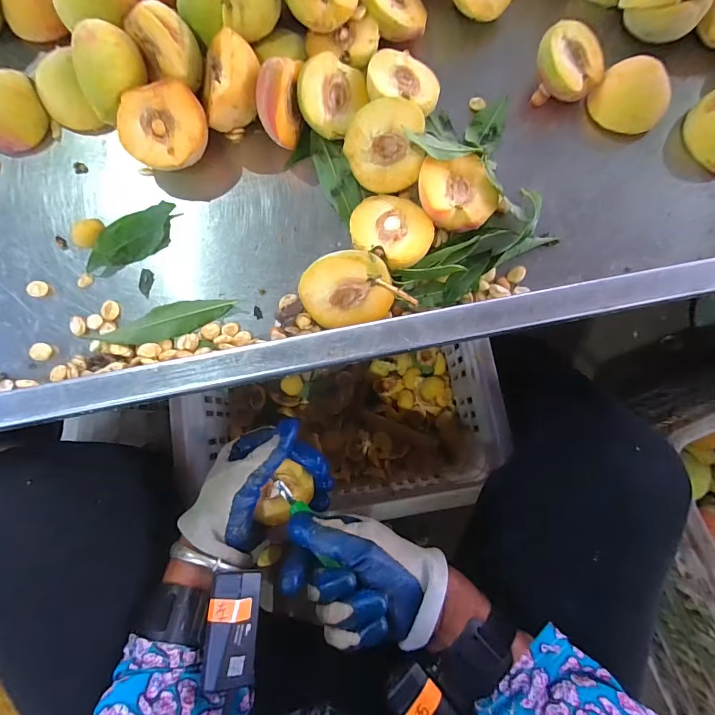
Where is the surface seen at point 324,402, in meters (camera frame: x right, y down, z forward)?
(-0.048, 0.066, 0.574)

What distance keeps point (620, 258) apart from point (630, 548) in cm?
22.3

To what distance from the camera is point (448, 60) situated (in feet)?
1.199

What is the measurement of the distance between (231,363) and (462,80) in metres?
0.328

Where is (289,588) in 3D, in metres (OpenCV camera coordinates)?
(-0.049, 0.168, 0.288)

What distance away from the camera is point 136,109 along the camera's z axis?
0.301 metres

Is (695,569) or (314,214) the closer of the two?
(314,214)

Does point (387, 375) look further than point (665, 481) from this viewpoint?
Yes

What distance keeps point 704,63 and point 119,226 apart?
52.3 cm

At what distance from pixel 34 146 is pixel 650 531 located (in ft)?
1.902

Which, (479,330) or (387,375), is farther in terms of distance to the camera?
(387,375)

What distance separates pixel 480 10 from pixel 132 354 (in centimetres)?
40.8

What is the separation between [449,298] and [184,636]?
31.0cm

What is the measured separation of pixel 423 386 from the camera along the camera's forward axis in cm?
55.3

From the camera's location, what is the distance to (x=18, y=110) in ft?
1.069

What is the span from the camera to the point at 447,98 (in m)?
0.352

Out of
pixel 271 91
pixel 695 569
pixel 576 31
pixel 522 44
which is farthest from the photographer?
pixel 695 569

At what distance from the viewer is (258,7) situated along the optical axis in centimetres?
29.1

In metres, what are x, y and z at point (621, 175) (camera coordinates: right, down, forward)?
(0.224, -0.154, 0.336)

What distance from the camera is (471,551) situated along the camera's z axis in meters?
0.372

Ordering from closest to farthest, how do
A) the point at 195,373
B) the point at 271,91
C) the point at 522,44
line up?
the point at 195,373 → the point at 271,91 → the point at 522,44

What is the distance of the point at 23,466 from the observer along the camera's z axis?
0.285 meters

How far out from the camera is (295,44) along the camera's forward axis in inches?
12.95
